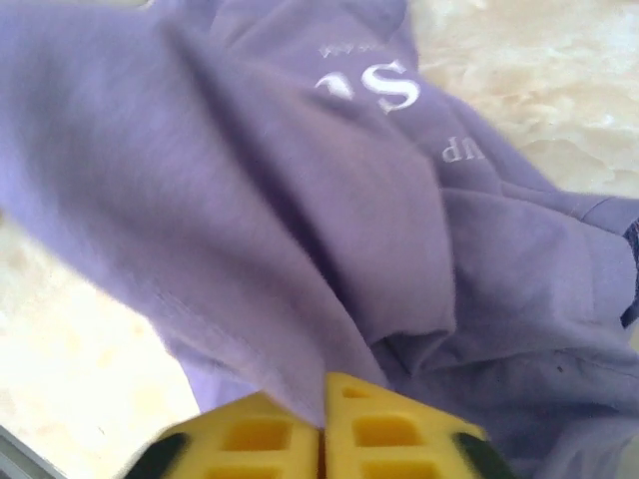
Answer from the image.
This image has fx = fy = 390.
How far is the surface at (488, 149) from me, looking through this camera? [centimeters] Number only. 19.1
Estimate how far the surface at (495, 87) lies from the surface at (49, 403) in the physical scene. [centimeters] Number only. 33.8
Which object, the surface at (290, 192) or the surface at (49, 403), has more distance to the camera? surface at (49, 403)
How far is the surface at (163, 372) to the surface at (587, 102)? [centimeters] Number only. 27.7
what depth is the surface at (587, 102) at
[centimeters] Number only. 20.3
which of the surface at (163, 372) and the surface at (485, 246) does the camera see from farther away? surface at (163, 372)
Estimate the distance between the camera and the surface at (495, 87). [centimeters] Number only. 22.6
